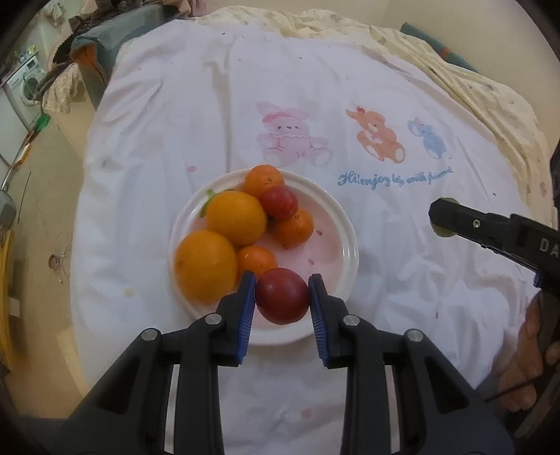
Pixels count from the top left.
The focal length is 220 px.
Looking at this photo, is the white plate at pixel (x=345, y=224) or the red fruit at pixel (x=281, y=296) farther from where the picture was taken?
Answer:
white plate
Would you say point (x=220, y=200) sits under 15 cm away from the camera? Reply YES or NO.
Answer:
NO
Is the oranges at pixel (x=235, y=217) less than 30 cm from the camera? Reply YES or NO.
Answer:
YES
Which sits further from the lens, point (x=182, y=71) or point (x=244, y=127)?
Answer:
point (x=182, y=71)
How much is the distance from the red fruit at pixel (x=281, y=296) to point (x=424, y=154), in cm? Roughly is fine. Just the number.
Answer:
41
